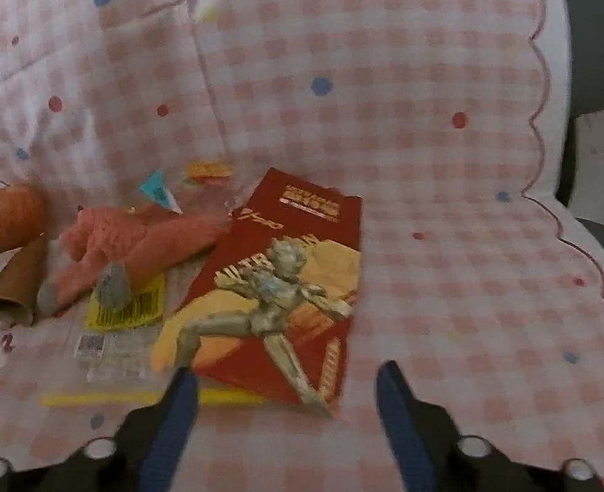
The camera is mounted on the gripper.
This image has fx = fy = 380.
| pixel of the yellow label | [129, 313] |
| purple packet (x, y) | Not in view. |
| can see the red figure-print wrapper | Yes. |
